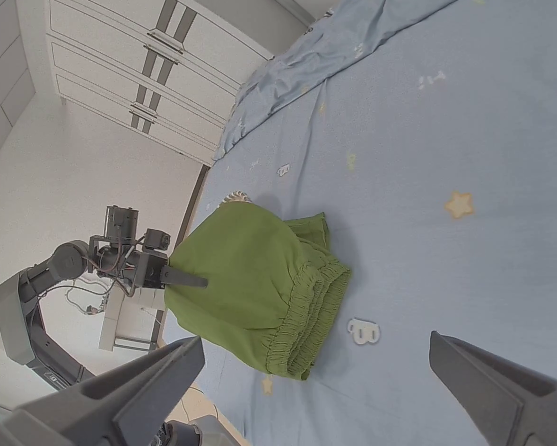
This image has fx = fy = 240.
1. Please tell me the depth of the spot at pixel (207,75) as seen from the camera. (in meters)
The depth is 1.402 m.
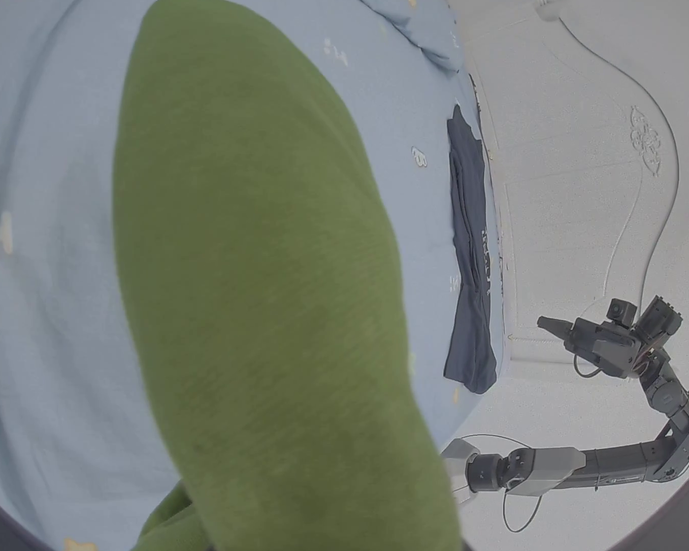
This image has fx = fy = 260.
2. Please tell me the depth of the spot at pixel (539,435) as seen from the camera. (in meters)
The depth is 0.706 m.
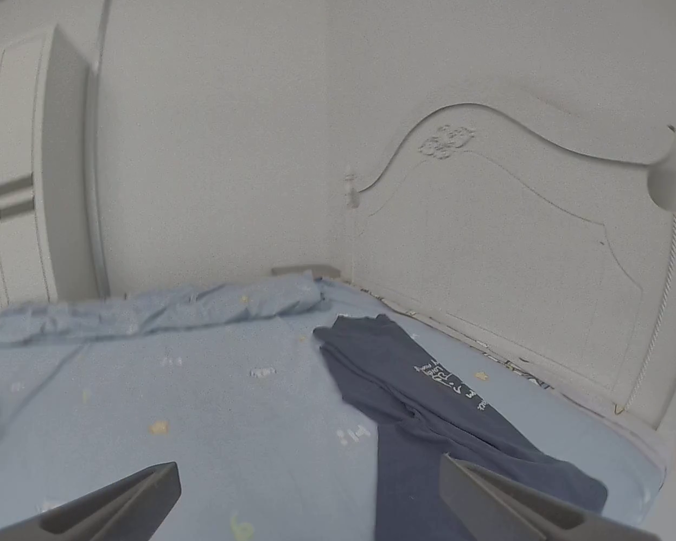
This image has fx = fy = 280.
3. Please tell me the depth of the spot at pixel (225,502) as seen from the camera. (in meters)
The depth is 0.228 m.
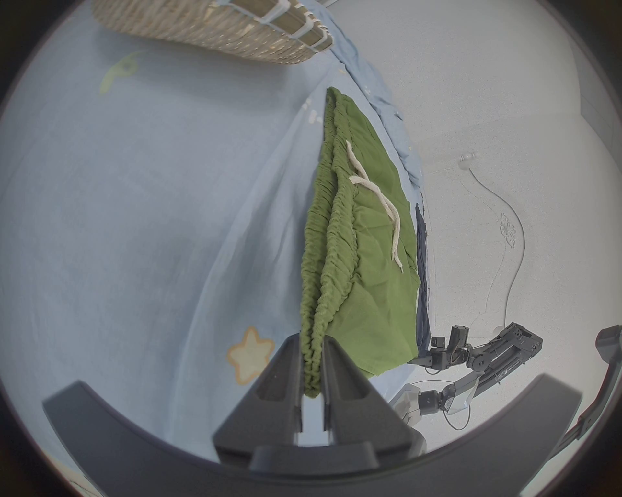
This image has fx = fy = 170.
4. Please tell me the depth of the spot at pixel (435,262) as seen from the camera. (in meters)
The depth is 0.906 m.
